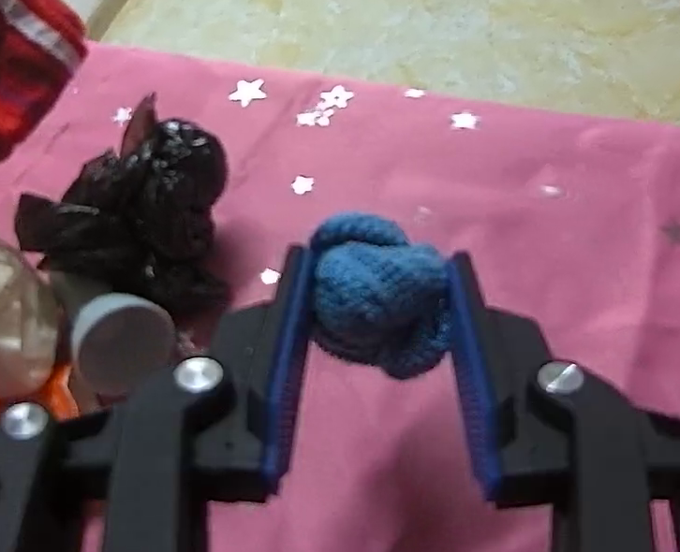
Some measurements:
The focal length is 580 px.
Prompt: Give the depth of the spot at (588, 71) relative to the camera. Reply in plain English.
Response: The z-distance from the camera to the spot at (588, 71) is 1.217 meters.

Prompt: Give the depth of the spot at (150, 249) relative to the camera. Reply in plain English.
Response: The z-distance from the camera to the spot at (150, 249) is 0.171 meters.

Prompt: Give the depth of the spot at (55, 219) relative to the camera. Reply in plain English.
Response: The z-distance from the camera to the spot at (55, 219) is 0.159 meters.

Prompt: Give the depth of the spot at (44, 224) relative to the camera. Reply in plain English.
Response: The z-distance from the camera to the spot at (44, 224) is 0.158 meters.

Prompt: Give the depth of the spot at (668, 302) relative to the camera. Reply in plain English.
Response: The z-distance from the camera to the spot at (668, 302) is 0.159 meters.

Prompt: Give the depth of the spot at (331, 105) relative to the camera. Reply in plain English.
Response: The z-distance from the camera to the spot at (331, 105) is 0.223 meters.

